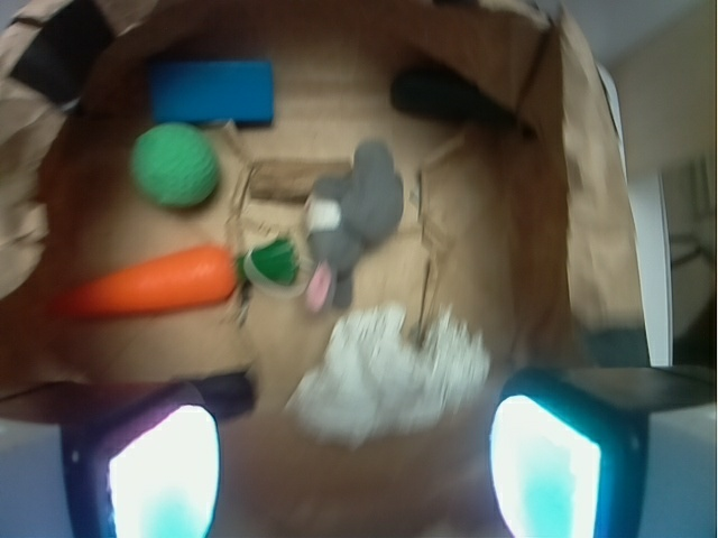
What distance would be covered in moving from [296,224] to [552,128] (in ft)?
0.428

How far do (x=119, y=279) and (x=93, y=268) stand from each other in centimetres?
3.0

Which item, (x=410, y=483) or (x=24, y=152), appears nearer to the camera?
(x=24, y=152)

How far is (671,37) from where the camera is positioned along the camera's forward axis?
173 mm

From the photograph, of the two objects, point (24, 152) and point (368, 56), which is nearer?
point (24, 152)

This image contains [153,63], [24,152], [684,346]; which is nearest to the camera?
[24,152]

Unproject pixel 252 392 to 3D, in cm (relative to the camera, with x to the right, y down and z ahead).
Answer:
(-4.7, 6.4, 19.8)

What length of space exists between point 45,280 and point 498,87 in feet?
0.780

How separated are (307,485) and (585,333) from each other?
0.162 metres

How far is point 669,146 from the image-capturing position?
189 millimetres

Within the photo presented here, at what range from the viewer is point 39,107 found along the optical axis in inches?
4.44

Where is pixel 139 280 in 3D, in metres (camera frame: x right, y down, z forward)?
(-0.098, 0.003, 0.178)

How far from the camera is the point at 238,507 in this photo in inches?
7.73

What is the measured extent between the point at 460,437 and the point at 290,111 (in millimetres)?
212

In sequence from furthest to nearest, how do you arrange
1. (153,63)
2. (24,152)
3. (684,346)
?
(684,346)
(153,63)
(24,152)

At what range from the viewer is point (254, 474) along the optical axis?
19.9 centimetres

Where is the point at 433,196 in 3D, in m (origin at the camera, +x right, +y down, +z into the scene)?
(0.054, -0.045, 0.215)

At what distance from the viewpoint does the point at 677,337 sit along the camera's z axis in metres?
0.233

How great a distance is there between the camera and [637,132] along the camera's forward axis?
209 millimetres

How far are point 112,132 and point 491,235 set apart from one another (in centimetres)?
22.6

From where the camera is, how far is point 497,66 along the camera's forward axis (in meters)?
0.142

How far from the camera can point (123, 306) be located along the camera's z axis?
0.181m
